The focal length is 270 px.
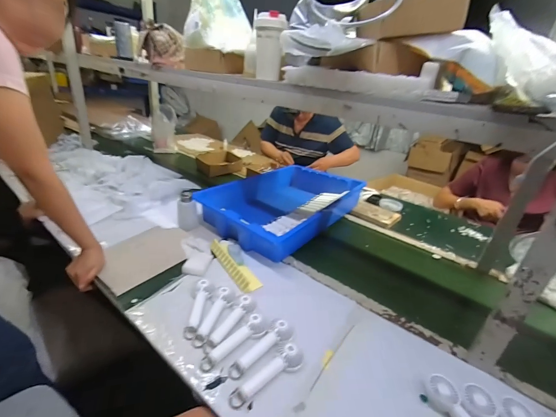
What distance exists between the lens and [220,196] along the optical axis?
41.40 inches

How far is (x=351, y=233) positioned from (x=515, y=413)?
2.130 feet

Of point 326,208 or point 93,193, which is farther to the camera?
point 93,193

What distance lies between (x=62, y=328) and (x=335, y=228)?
1166 mm

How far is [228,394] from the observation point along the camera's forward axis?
486 mm

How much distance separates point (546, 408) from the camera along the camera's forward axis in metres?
0.521

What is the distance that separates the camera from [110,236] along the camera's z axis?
973 millimetres

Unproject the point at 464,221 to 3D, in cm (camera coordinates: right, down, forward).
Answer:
(86.5, 6.1, 127.3)

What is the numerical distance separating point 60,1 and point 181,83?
0.469 metres

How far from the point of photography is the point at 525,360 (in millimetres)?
781

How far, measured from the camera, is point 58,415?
0.696m

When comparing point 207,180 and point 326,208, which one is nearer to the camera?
point 326,208

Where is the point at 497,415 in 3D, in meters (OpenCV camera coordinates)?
(0.382, 0.360, 0.476)

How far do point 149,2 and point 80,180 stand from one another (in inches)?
46.23

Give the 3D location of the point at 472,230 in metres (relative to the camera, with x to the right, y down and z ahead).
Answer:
(0.834, 0.097, 1.177)

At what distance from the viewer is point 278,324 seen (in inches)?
23.44

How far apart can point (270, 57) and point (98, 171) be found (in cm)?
83.0

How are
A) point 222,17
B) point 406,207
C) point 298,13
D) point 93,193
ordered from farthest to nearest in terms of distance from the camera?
1. point 406,207
2. point 93,193
3. point 222,17
4. point 298,13

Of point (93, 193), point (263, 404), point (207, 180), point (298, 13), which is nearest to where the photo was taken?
point (263, 404)

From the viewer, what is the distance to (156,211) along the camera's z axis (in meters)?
1.022

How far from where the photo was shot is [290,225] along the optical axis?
38.98 inches

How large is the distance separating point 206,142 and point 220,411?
6.168ft

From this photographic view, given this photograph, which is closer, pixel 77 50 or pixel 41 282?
pixel 77 50
